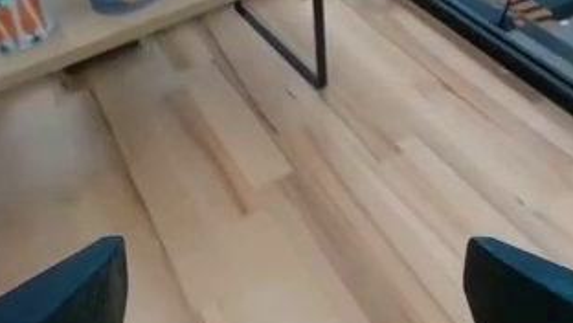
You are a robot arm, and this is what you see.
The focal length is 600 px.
Quick one: pixel (483, 200) nearer the lens than pixel (360, 94)? (yes/no) Yes
What's the length of the vector from pixel (426, 272) to pixel (136, 256)? Roughly 23.7 centimeters.
Determine whether pixel (423, 274) is located at a distance greater than 30 centimeters from the camera. (yes/no) Yes
i need the depth for pixel (426, 272) I'd estimate 46.5 centimeters.
